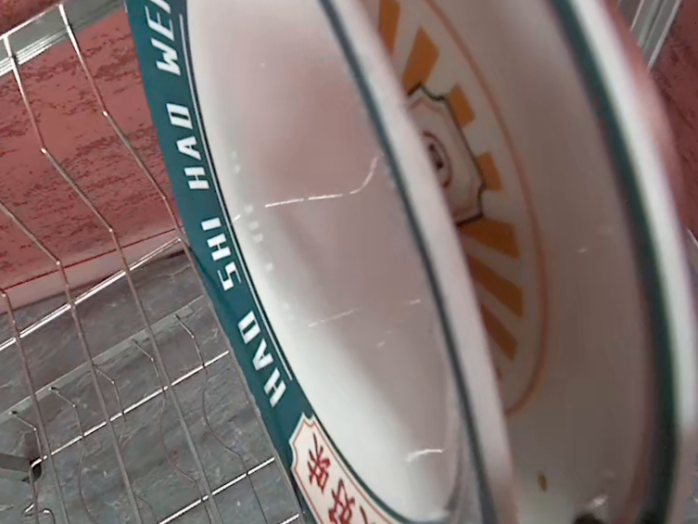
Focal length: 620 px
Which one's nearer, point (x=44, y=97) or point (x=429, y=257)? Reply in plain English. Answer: I'd say point (x=429, y=257).
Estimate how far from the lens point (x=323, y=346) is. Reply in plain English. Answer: The camera is 18.9 centimetres from point (x=323, y=346).
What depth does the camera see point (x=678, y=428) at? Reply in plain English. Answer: Its depth is about 8.5 centimetres.
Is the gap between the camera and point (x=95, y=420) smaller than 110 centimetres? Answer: yes
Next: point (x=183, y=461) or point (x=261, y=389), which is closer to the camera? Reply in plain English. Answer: Point (x=261, y=389) is the nearer one.
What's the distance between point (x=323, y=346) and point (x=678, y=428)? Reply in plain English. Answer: Looks like 11.5 centimetres.
